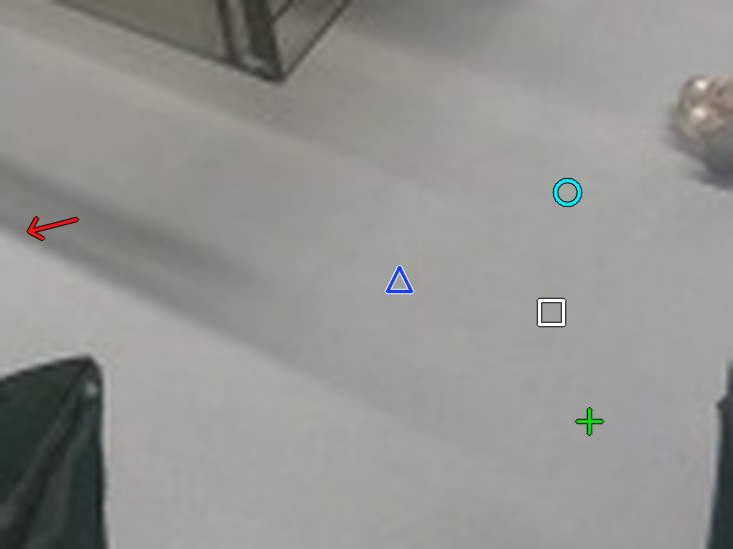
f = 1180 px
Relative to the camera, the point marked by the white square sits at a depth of 167 millimetres.
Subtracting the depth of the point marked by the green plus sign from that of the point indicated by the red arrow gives 27 millimetres.
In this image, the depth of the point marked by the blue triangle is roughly 172 millimetres.
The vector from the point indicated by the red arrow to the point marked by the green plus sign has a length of 90 millimetres.
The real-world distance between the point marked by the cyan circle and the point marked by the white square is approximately 23 millimetres.
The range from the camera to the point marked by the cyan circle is 181 millimetres.
